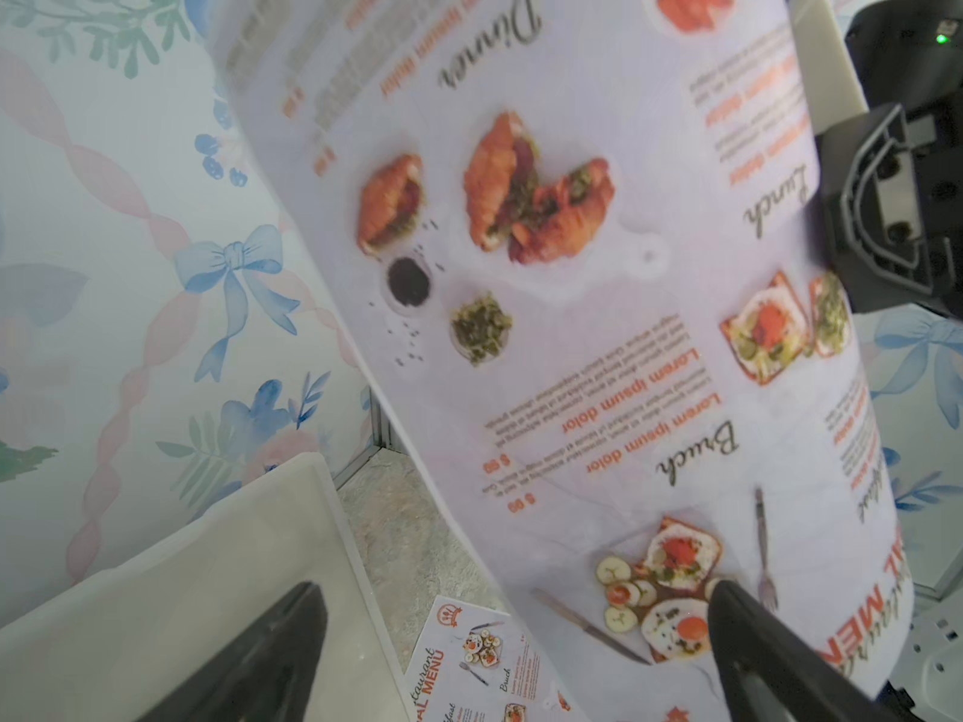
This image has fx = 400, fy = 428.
The TCP must translate sideways to align with the menus at x=544, y=171, by 0.6 cm right.
The remaining forward travel before the fingers are even with the menus at x=544, y=171 is 3.5 cm.
